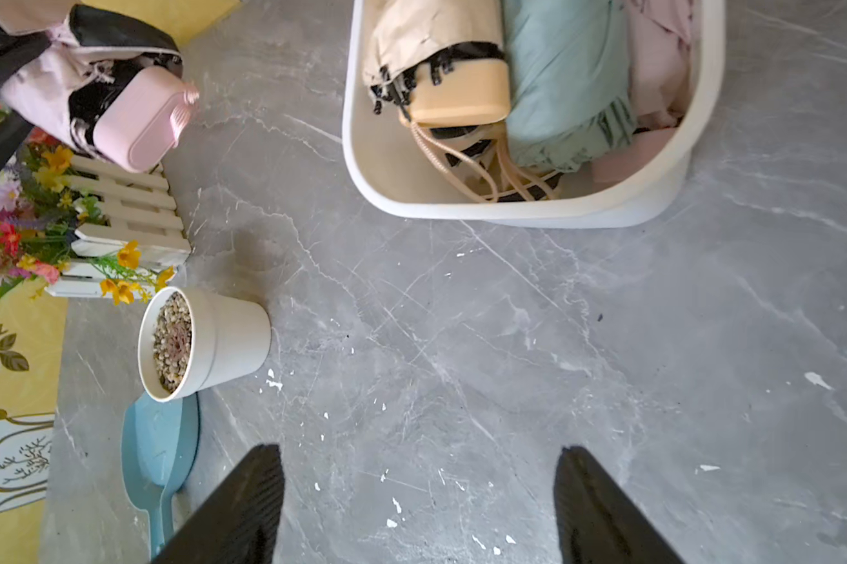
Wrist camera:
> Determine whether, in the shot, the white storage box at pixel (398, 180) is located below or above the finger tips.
above
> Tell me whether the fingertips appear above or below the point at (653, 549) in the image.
above
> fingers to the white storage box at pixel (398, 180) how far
16.0 cm
